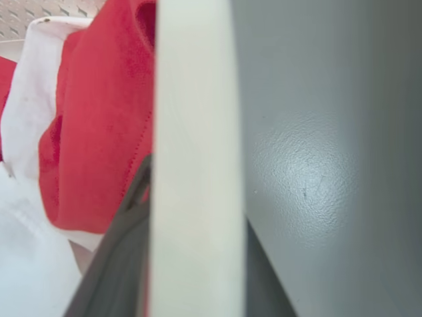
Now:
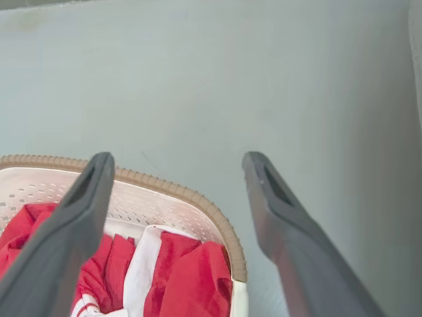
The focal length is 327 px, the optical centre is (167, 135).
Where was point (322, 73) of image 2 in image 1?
out of view
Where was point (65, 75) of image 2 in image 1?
out of view
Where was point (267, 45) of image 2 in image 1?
out of view
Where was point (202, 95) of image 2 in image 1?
out of view
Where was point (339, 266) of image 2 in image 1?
on the gripper
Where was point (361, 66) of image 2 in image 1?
out of view
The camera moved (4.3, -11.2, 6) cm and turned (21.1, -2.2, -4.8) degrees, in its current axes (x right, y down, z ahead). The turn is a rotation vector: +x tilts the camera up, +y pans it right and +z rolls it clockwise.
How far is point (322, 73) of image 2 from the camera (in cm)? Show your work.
Same point in image 1: out of view, so can't triangulate
Estimated depth ≈ 41.5 cm
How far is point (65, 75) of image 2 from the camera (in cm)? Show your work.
Same point in image 1: out of view, so can't triangulate
Estimated depth ≈ 54.1 cm
